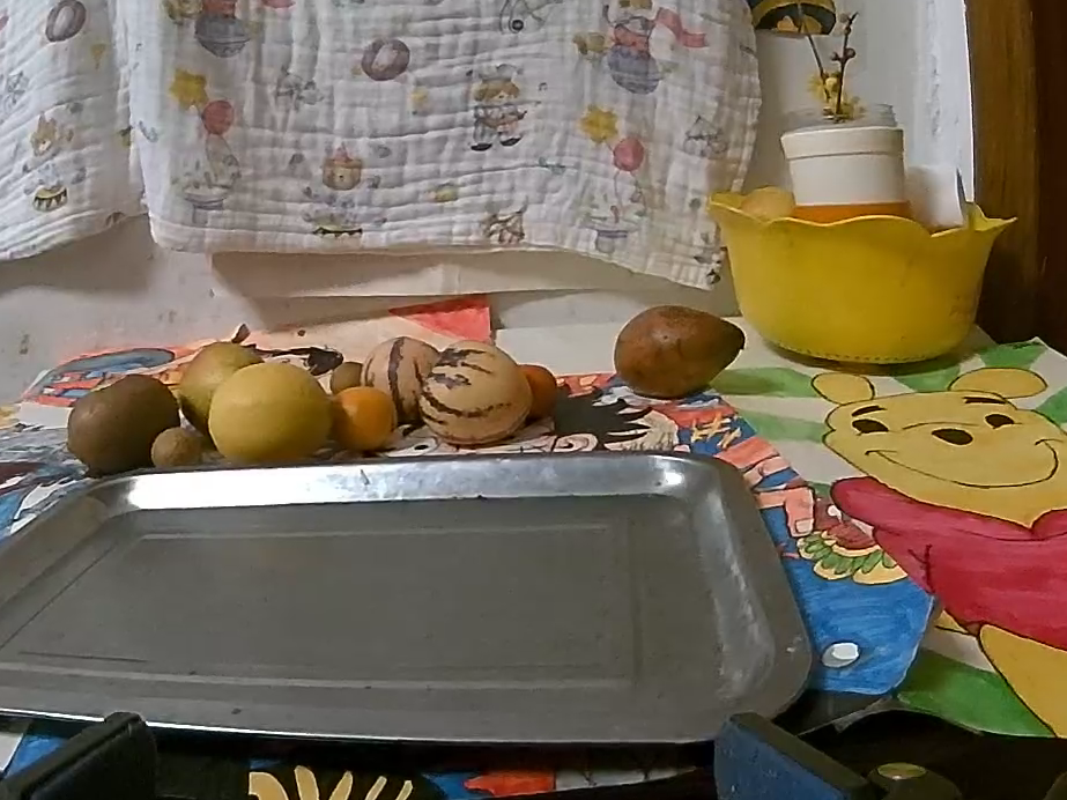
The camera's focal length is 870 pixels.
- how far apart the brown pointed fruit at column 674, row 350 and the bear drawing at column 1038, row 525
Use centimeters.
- 22.1 centimeters
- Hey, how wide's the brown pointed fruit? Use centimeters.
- 6.6 centimeters
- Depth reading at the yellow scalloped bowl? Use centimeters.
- 45.7 centimeters
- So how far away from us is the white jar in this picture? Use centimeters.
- 46.4 centimeters
